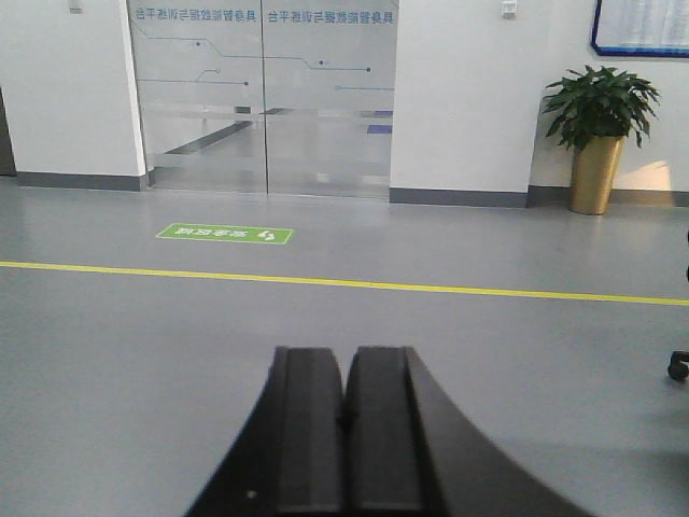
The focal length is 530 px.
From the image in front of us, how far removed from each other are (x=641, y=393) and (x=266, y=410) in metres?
1.888

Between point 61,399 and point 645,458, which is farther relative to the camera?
point 61,399

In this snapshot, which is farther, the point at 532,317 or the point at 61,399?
the point at 532,317

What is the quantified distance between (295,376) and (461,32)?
360.5cm

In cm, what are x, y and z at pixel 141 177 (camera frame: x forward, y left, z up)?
(386.9, 147.8, 46.8)

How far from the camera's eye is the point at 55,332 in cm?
197.4

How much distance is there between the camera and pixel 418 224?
323.0 centimetres

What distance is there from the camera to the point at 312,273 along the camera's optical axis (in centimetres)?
250.9

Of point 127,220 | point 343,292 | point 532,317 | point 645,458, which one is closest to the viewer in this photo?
point 645,458

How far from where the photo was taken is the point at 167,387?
65.57 inches

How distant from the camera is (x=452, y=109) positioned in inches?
138.63

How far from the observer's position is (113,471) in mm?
1342

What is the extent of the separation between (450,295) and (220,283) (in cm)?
102.5

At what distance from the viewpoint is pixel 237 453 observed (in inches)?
3.74

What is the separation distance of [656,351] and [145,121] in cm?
340.1

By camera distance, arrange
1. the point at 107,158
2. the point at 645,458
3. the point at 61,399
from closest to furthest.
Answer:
the point at 645,458 < the point at 61,399 < the point at 107,158

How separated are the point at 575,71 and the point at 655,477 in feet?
9.458

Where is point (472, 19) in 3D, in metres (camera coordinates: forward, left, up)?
(3.343, -0.791, 1.387)

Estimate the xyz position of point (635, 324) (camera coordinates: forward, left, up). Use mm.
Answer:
(2108, -1141, -328)

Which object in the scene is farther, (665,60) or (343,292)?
(665,60)

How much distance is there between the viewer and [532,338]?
1.989 metres

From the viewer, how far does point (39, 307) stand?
2167mm

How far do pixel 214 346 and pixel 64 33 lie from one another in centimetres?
283.0
